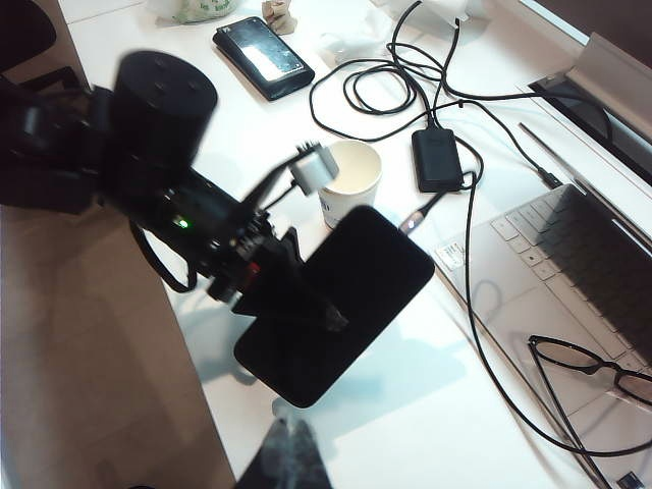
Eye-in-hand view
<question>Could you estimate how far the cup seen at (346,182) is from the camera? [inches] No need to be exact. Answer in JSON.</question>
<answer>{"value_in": 19}</answer>
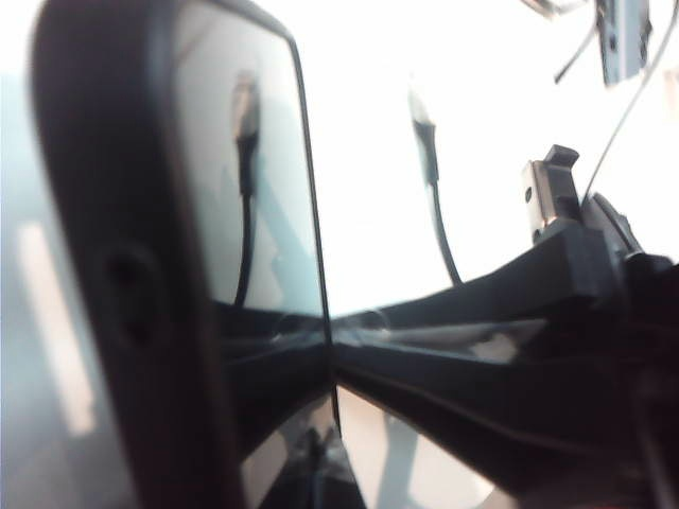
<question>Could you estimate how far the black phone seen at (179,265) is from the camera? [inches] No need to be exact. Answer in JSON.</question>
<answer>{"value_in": 4}</answer>
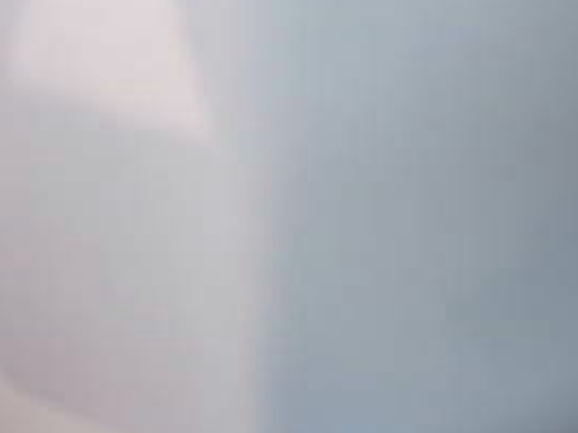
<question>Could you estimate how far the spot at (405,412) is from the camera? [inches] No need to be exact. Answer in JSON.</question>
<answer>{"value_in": 4}</answer>
